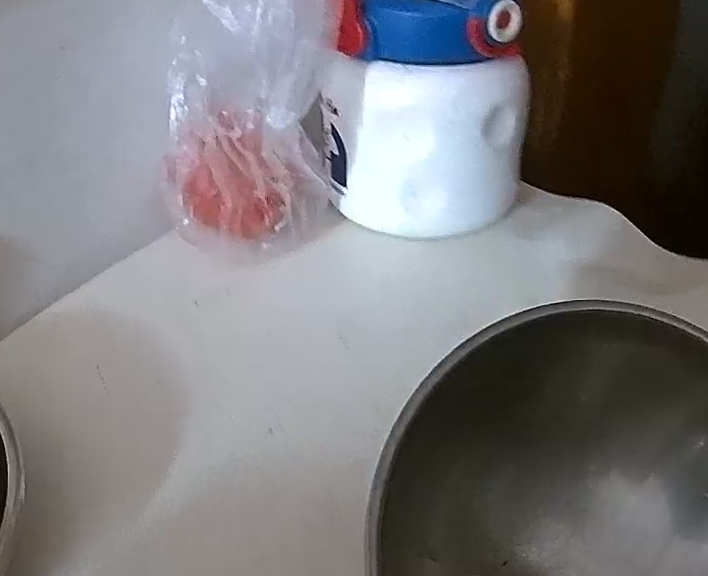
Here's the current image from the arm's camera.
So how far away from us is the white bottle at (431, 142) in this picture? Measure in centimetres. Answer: 32.9 centimetres.
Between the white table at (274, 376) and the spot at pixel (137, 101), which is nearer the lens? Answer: The white table at (274, 376).
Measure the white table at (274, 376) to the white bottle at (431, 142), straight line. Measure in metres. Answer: 0.138 metres.
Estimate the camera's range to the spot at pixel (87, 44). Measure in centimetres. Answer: 30.8 centimetres.
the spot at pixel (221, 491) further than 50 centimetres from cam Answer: No.
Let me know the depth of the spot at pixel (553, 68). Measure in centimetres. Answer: 39.8 centimetres.
